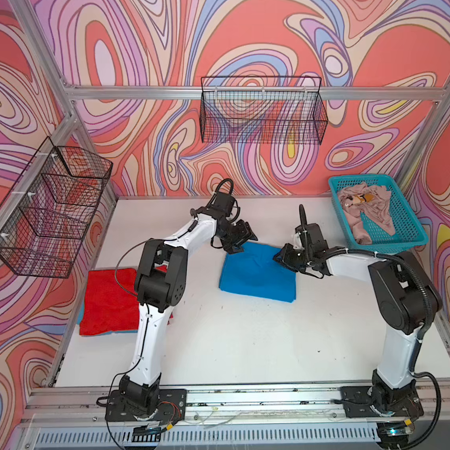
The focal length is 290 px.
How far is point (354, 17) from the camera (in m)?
0.807
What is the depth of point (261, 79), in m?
0.930
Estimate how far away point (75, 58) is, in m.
0.858
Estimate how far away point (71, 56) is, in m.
0.854
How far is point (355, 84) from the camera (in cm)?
93.6
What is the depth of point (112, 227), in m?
1.151
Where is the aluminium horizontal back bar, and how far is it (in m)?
(72, 93), 0.907 m
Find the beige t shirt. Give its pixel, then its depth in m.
(374, 201), 1.168 m
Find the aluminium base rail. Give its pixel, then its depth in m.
(215, 418), 0.738 m
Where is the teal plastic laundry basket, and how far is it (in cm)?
(375, 213), 117.5 cm
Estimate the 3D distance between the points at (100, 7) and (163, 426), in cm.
108.8
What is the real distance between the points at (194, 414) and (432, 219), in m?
0.981
